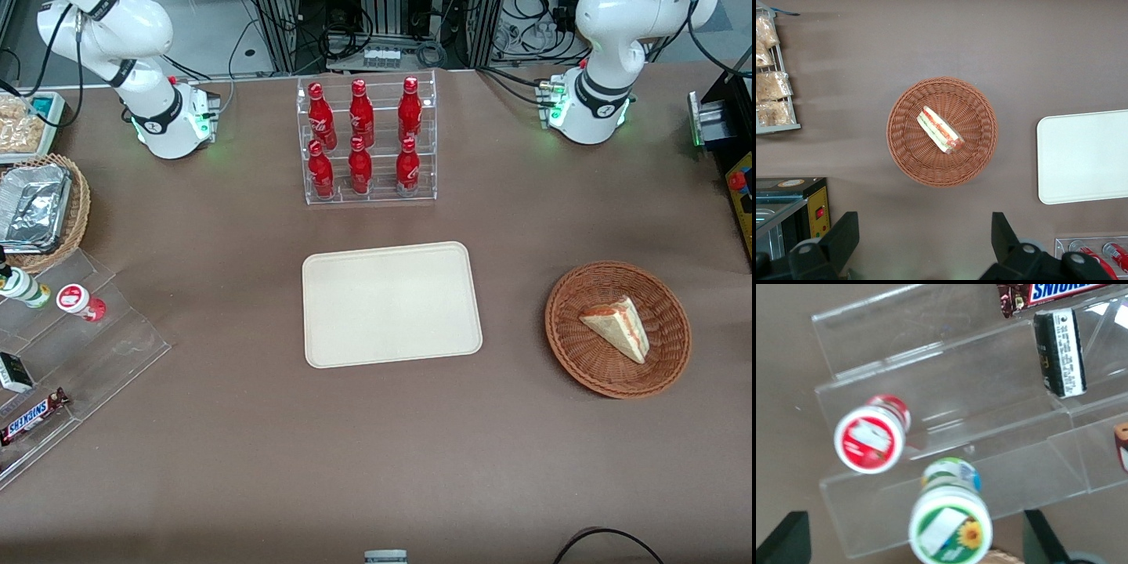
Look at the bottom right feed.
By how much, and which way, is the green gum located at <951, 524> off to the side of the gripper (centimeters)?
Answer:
right by 1.6 cm
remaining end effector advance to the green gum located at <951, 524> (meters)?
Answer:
roughly 0.079 m
